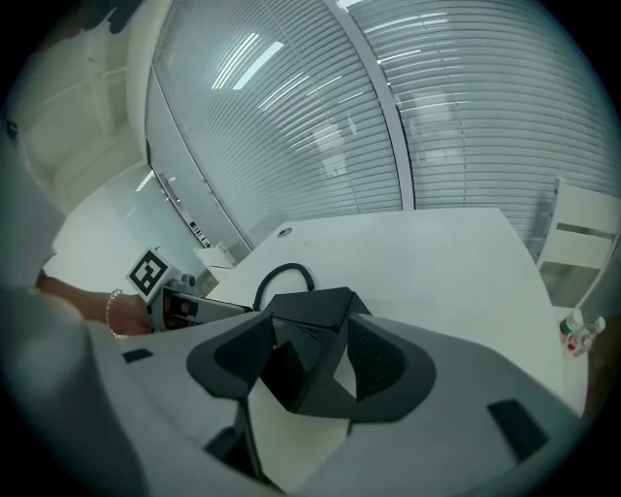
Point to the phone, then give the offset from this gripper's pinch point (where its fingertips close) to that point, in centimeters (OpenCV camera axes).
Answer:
(182, 308), offset (-15.7, 2.7, 3.7)

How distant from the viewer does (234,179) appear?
72.7 cm

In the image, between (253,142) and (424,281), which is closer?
(424,281)

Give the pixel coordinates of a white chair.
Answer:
[581, 234]

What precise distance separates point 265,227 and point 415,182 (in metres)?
0.788

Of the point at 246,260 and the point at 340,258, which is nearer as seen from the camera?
the point at 340,258

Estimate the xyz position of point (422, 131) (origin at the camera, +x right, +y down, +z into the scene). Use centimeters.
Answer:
(27.8, -28.5, 25.7)

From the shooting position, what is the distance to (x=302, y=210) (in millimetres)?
644

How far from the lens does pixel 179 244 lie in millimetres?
2245

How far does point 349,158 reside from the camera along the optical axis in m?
0.410

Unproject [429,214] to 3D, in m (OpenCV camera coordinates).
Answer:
(0.319, -0.085, 0.328)

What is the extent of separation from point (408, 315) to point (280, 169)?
620 mm

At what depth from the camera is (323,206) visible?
57.5 cm

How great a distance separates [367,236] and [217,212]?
1.173 meters

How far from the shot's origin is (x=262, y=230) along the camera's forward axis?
0.916m

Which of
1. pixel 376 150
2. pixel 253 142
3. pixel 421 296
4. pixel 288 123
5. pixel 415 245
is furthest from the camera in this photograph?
pixel 253 142

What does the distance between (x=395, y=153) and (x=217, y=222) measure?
1.389m

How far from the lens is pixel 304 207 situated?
0.628 m

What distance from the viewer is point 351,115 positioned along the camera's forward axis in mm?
320
